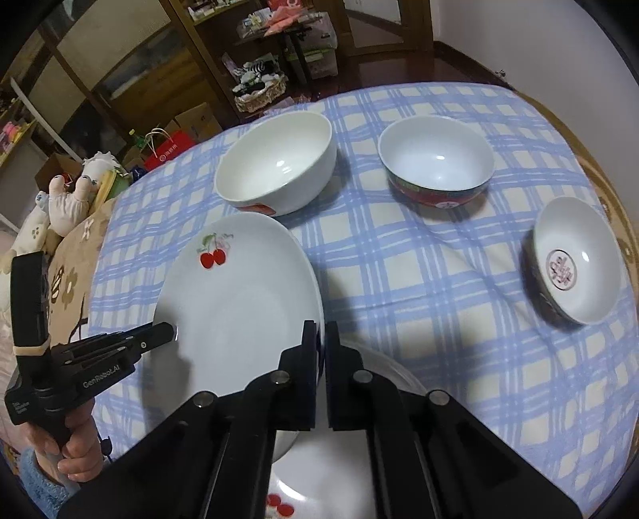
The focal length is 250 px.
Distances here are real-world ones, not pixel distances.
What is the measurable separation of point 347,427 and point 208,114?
1302 mm

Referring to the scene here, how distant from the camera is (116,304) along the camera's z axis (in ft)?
0.984

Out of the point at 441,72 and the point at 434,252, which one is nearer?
the point at 434,252

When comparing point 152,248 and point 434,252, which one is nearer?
point 434,252

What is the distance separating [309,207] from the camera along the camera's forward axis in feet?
0.834

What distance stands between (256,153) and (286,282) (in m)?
0.194

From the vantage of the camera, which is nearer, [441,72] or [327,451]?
[327,451]

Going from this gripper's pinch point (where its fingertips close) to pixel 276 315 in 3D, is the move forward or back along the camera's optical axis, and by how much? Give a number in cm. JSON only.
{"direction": "forward", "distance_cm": 3.1}

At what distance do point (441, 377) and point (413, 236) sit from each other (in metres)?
0.118

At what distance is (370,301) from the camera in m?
0.197

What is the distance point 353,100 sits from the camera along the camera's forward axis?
1.031 ft

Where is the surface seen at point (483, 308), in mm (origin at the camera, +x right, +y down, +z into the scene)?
(127, 33, 156)

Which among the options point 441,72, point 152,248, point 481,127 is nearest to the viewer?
point 481,127

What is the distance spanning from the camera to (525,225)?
0.178 m

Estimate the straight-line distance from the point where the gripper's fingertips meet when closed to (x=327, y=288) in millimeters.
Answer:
84

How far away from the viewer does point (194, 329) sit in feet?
0.633

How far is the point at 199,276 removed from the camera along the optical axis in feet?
0.664

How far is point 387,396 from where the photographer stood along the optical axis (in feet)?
0.219

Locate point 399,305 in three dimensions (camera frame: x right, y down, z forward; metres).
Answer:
(0.064, 0.033, 0.188)

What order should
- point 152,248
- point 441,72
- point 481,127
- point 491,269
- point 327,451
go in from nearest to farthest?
point 327,451 → point 491,269 → point 481,127 → point 152,248 → point 441,72

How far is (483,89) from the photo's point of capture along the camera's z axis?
0.269 m

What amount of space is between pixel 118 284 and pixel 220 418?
0.396 meters

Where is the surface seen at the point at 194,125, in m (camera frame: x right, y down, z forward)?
(-0.572, -0.643, 0.896)

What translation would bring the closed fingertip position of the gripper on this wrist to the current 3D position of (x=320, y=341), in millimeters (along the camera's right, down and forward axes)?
(0, -1, -17)

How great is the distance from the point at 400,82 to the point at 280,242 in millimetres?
1492

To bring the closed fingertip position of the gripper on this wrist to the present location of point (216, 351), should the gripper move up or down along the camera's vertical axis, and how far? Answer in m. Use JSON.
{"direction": "down", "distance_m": 0.033}

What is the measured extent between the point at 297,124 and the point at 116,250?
0.392 metres
